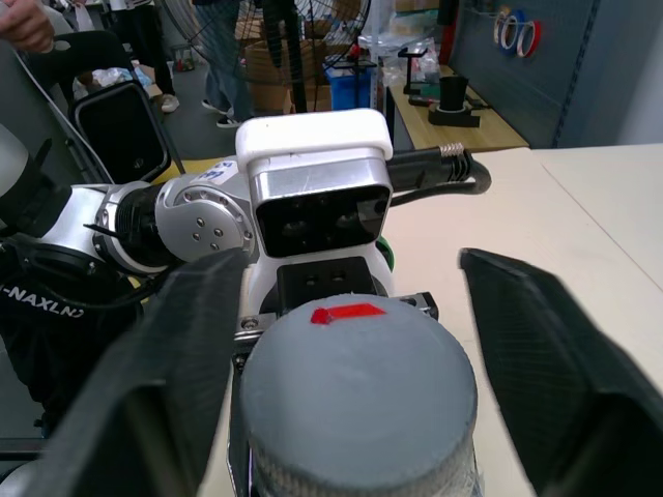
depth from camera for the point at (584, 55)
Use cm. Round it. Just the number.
83
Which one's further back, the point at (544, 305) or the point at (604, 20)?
point at (604, 20)
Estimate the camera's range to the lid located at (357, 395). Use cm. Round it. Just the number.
8
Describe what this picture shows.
A round grey lid with a red mark on it sits between two dark gripper fingers, with a white and black robot arm behind it, a pale tabletop to the right and a cluttered workshop in the background.
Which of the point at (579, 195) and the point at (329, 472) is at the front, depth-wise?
point at (329, 472)
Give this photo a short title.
Grey lid between gripper fingers
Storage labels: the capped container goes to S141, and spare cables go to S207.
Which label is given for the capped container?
The capped container goes to S141.
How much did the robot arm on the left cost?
Can't tell from the photo.
